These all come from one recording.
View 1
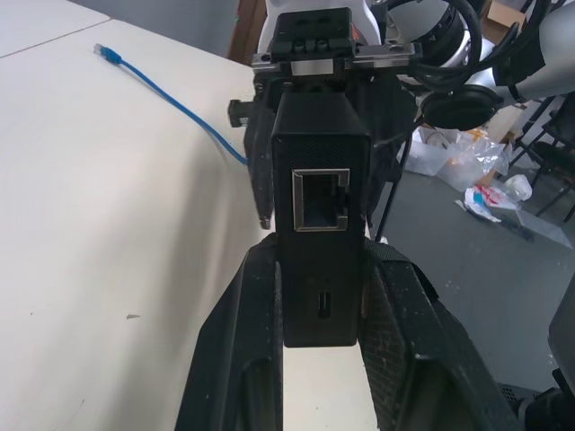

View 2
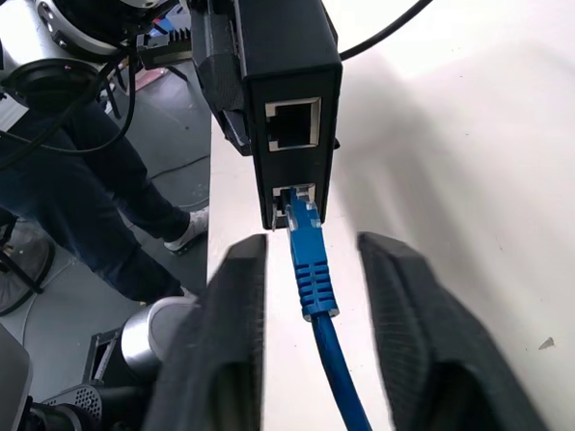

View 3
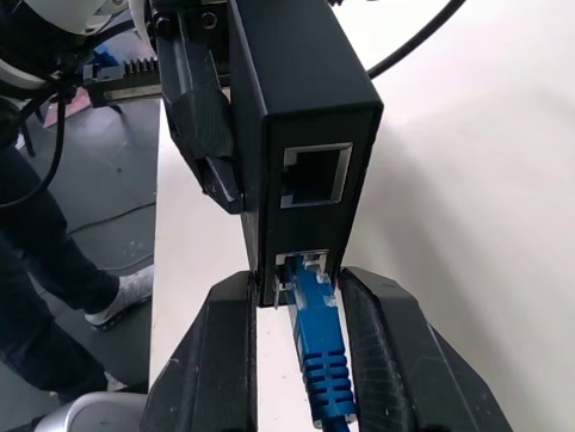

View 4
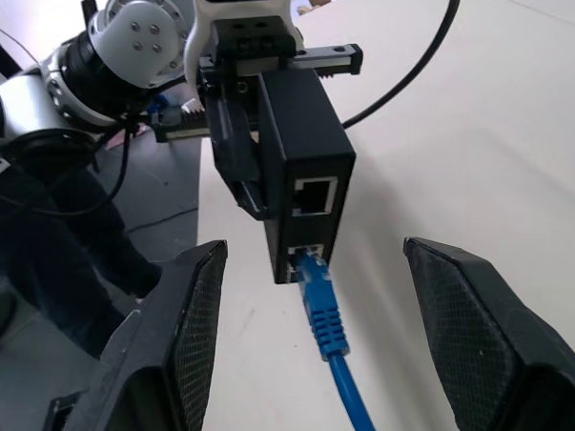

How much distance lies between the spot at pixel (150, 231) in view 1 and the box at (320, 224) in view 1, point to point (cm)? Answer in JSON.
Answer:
{"result_cm": 19.0}
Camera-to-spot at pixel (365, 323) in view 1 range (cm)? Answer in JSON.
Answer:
{"result_cm": 8.2}
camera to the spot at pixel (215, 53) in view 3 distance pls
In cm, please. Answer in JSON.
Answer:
{"result_cm": 13.2}
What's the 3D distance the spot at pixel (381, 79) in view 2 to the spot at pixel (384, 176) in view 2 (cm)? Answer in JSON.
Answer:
{"result_cm": 9.1}
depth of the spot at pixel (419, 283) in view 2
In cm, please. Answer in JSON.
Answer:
{"result_cm": 7.3}
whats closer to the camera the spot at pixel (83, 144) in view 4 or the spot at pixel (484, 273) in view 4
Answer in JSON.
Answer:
{"result": "spot at pixel (484, 273) in view 4"}
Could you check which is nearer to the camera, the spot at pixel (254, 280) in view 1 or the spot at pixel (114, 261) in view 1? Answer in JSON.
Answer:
{"result": "spot at pixel (254, 280) in view 1"}
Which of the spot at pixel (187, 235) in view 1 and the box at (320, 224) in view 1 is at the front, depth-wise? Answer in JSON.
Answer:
{"result": "box at (320, 224) in view 1"}
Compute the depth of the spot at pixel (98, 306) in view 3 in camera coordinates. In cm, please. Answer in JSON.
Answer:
{"result_cm": 108.7}
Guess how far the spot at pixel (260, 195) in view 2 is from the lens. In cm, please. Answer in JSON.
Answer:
{"result_cm": 11.4}
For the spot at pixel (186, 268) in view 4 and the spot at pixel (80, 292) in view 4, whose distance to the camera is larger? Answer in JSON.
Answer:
{"result": "spot at pixel (80, 292) in view 4"}
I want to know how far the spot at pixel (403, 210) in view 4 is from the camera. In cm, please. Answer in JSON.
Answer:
{"result_cm": 26.7}
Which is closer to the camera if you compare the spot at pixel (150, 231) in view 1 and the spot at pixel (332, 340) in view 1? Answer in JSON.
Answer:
{"result": "spot at pixel (332, 340) in view 1"}
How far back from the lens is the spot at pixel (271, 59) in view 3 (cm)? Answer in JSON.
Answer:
{"result_cm": 8.4}
